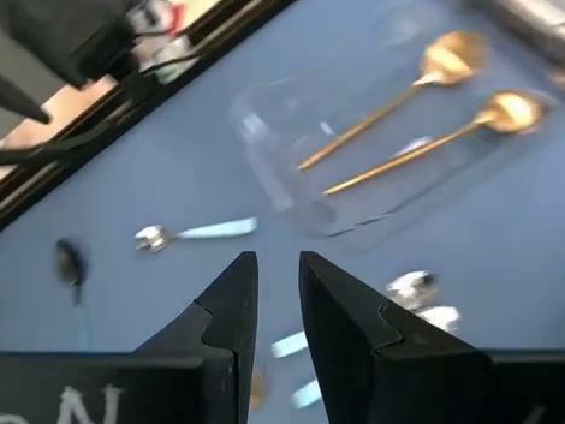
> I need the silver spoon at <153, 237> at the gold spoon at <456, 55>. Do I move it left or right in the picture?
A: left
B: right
B
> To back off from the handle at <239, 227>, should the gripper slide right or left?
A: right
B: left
A
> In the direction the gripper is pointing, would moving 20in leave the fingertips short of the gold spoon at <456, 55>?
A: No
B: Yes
A
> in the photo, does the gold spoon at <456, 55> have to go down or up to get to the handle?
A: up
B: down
B
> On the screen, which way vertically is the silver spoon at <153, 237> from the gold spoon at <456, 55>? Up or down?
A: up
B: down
B
